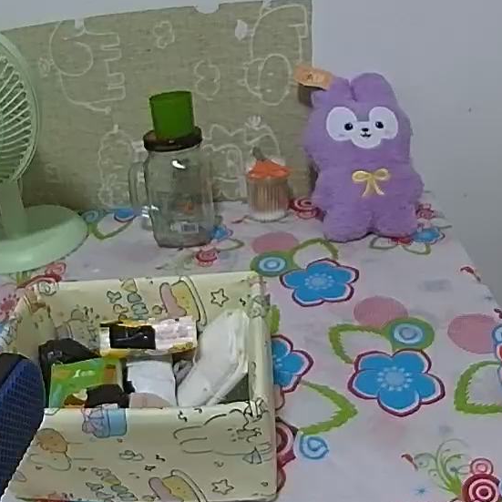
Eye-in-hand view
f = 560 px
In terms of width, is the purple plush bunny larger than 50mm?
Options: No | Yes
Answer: Yes
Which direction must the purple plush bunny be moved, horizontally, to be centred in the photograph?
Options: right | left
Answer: left
